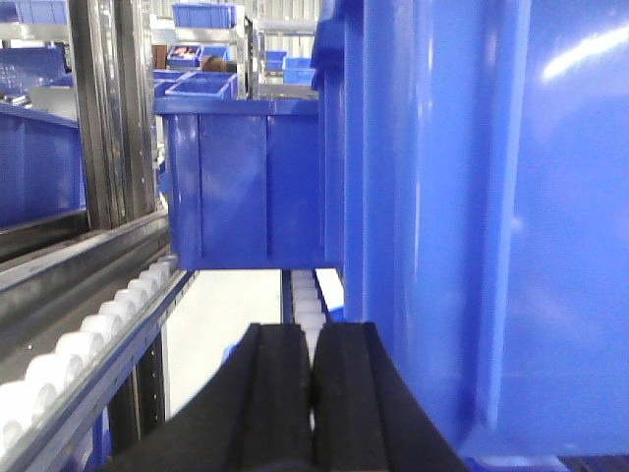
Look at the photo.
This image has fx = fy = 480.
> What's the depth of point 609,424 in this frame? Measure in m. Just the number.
0.177
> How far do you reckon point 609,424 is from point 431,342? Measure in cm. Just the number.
7.4
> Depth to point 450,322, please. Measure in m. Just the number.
0.169
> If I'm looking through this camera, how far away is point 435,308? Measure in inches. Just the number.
6.6
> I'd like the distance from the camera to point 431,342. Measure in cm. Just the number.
16.9
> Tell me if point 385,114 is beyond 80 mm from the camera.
Yes
